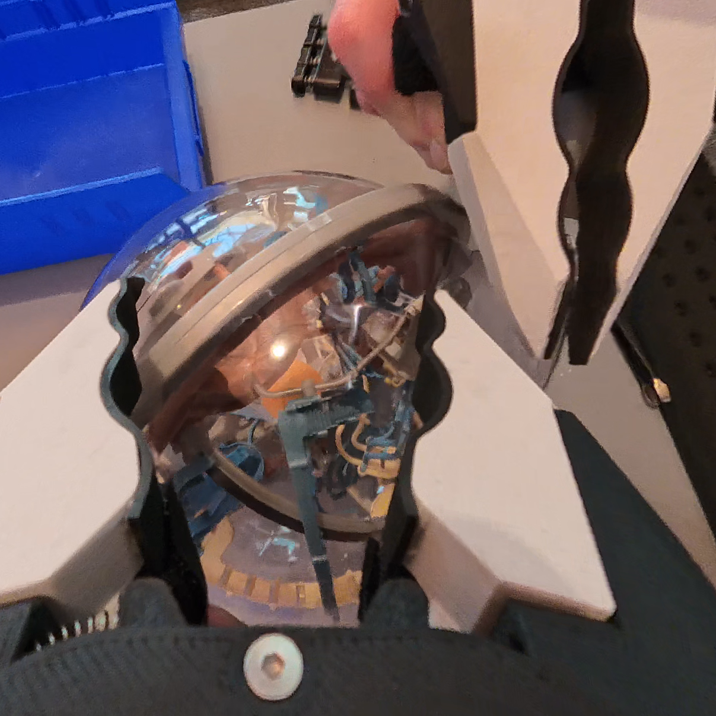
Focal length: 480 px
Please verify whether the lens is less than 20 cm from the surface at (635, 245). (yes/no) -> yes
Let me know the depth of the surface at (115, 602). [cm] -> 6.7
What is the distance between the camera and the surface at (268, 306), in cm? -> 12.8
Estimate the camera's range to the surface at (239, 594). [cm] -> 15.9
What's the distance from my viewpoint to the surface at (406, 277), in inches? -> 6.0
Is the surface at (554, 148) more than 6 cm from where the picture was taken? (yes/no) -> yes
